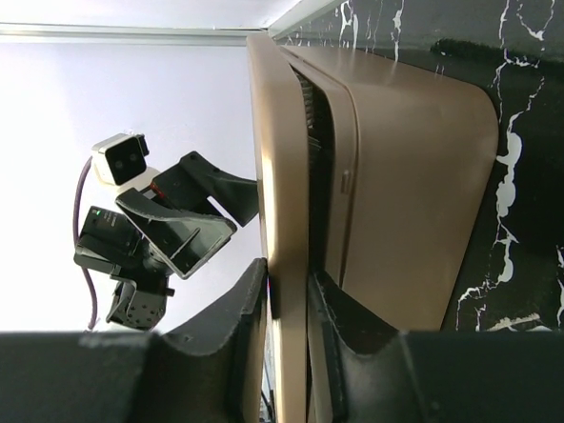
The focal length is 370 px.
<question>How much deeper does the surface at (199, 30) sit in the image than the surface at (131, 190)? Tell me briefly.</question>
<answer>Estimated 37.9 cm.</answer>
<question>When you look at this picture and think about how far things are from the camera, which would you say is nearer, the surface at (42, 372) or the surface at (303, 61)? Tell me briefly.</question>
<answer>It looks like the surface at (42, 372) is nearer.</answer>
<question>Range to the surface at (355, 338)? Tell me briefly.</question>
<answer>The depth is 7.0 cm.</answer>
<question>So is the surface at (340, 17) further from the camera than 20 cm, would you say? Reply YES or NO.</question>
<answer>YES.</answer>
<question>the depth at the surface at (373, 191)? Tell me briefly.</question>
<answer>Somewhere near 12.6 cm.</answer>
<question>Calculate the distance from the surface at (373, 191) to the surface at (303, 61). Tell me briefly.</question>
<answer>About 9.3 cm, straight-line.</answer>
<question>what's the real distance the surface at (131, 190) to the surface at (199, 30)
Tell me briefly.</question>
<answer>Roughly 50.8 cm in a straight line.</answer>
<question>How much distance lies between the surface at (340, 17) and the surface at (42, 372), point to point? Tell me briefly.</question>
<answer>Estimated: 30.3 cm.</answer>
